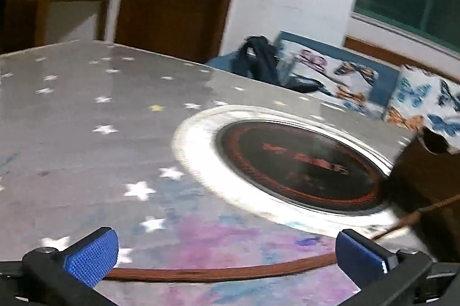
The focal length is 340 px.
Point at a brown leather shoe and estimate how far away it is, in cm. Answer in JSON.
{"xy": [426, 174], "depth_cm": 31.4}
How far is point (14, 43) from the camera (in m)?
2.76
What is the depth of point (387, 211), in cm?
34.1
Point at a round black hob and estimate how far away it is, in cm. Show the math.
Position in the image: (302, 166)
Edges: (216, 137), (381, 192)
Span in the image = √((381 − 216)² + (192 − 137)²) = 174 px
Physical span ≈ 21.6 cm
Distance = focal length × physical span ÷ span in the image = 340 × 21.6 ÷ 174 = 42.2 cm
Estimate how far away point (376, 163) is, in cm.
46.6
